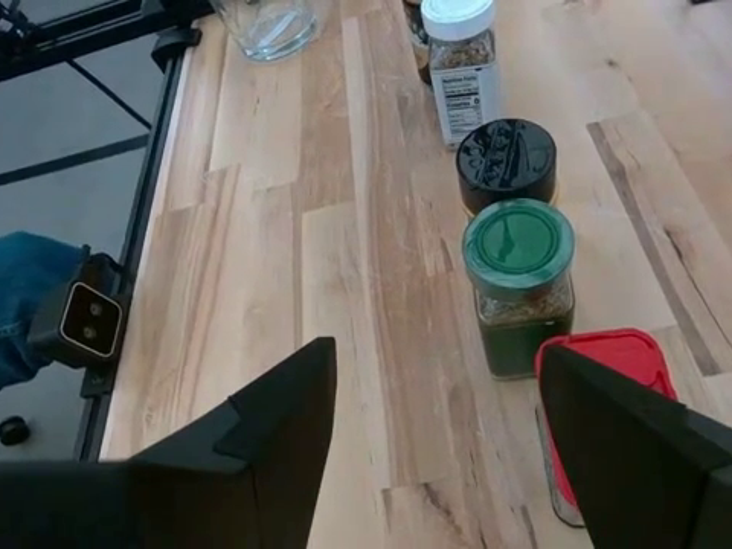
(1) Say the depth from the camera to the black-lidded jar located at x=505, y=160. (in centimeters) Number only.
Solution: 21.6
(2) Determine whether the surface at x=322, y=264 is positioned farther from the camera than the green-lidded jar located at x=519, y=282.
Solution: Yes.
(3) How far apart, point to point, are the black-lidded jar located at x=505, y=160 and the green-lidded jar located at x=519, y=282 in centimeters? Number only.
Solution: 6.0
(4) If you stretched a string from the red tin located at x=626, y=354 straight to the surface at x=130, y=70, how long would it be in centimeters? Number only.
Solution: 225.7
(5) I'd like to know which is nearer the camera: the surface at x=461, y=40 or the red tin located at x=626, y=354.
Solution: red tin located at x=626, y=354
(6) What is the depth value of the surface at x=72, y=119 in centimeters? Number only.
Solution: 214.9
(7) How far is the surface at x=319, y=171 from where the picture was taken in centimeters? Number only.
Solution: 40.8
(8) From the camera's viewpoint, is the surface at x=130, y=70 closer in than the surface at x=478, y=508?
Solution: No.
